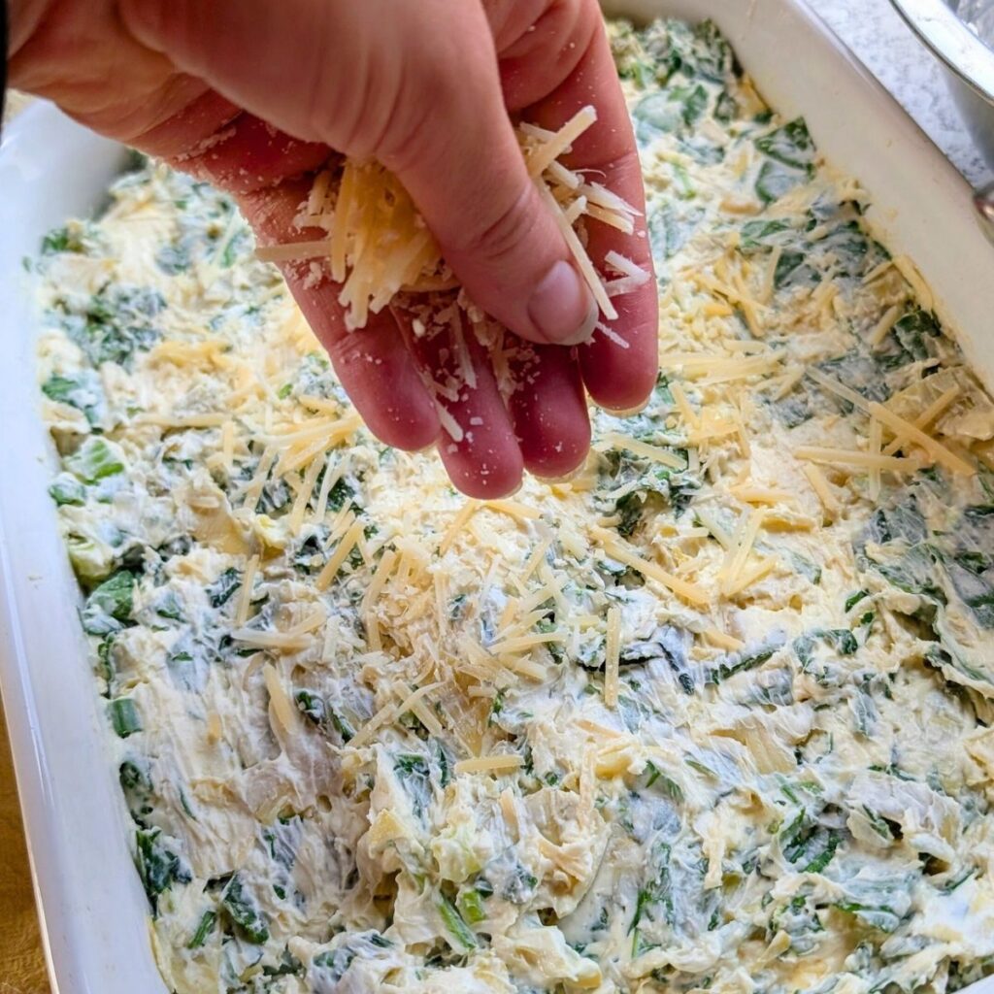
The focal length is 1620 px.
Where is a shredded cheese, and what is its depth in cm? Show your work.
Location: (921, 441)
Opposite edges: (870, 405), (972, 474)
Span in the image = √((972 - 870)² + (474 - 405)²) = 123 px
Actual span ≈ 2.6 cm
Distance from the camera = focal length × actual span / span in the image = 1620 × 2.6 / 123 = 34.2 cm
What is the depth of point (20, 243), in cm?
39.5
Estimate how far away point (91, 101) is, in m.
0.308
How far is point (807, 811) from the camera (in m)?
0.301
